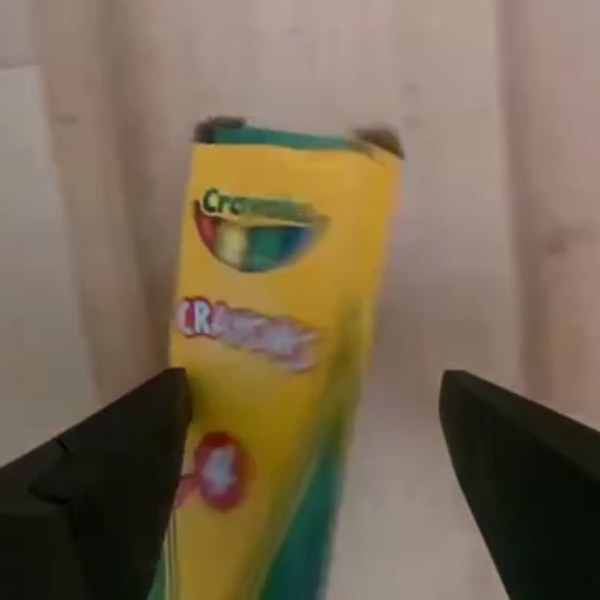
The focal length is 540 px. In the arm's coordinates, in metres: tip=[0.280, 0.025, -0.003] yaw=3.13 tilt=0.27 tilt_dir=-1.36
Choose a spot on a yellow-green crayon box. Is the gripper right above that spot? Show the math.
Yellow-green crayon box: at (265, 317)
Where the gripper would land: (319, 399)
Error right in the image ≈ -0.010 m
Error up in the image ≈ 0.017 m
Image right, in the arm's axes = (cos(yaw), sin(yaw)) = (cos(3.13), sin(3.13)) = (-1.000, 0.012)
Image up, in the arm's axes = (-sin(yaw), cos(yaw)) = (-0.012, -1.000)
Move = error right × image right + error up × image up = -0.010 × (-1.000, 0.012) + 0.017 × (-0.012, -1.000) = (0.010, -0.017) m
Goal = tip + move = (0.280, 0.025) + (0.010, -0.017) = (0.290, 0.008) m
Length of the move = √(0.010² + (-0.017)²) = 0.01972 m
Lined up (within 0.02 m)? 0.01972 < 0.02, so yes
